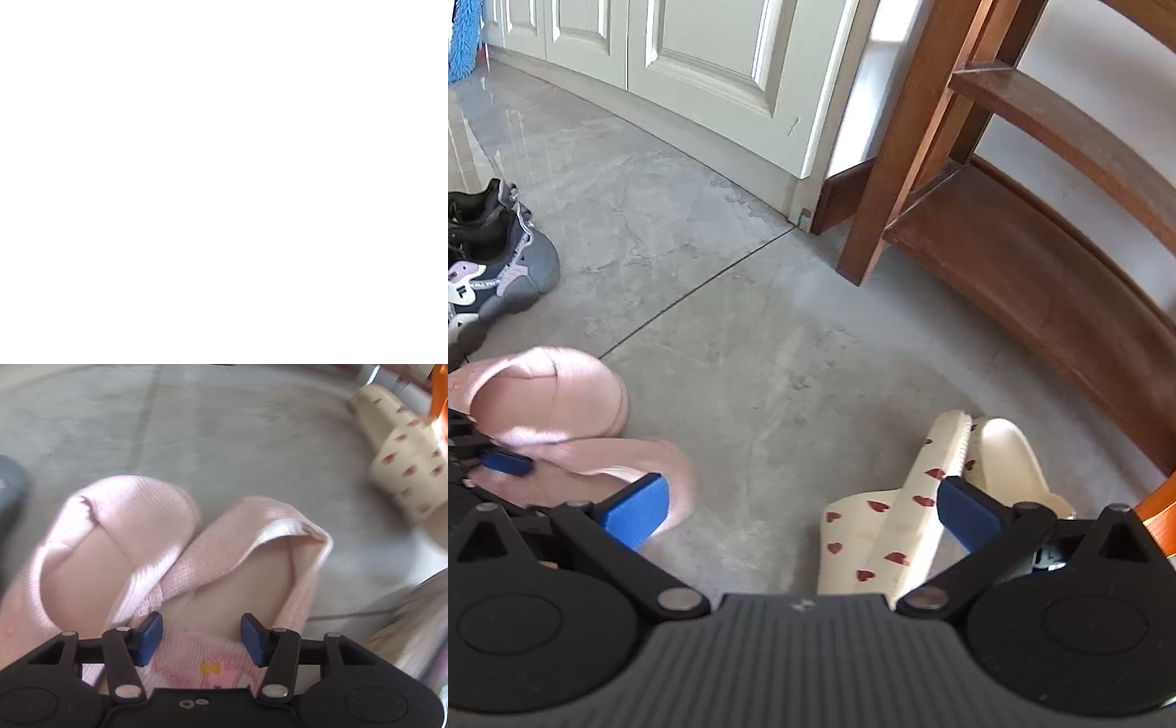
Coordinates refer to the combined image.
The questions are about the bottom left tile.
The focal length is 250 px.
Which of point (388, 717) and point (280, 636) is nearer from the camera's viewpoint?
point (388, 717)

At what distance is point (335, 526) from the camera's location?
21.4 centimetres

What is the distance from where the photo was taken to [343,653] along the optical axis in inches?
3.01

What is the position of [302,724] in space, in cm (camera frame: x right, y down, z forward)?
(1.9, 3.9, 4.3)

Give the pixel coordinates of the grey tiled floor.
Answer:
(240, 443)

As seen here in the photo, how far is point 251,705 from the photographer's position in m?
0.051

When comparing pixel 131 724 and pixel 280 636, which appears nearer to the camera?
pixel 131 724

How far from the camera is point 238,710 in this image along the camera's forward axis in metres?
0.049

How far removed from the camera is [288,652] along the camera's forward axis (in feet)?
0.249

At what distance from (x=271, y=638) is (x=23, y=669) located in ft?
0.293

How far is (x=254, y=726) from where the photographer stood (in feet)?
0.142

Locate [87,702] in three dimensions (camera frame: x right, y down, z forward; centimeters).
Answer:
(-3.2, 3.7, 4.4)

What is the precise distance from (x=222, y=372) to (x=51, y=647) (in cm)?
39.2

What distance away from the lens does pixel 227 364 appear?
32.9cm

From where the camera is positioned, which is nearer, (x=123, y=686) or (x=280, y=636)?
(x=123, y=686)

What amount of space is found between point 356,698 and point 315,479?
0.220 meters

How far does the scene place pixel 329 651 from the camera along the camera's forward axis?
74mm

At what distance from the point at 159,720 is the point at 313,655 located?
62 mm
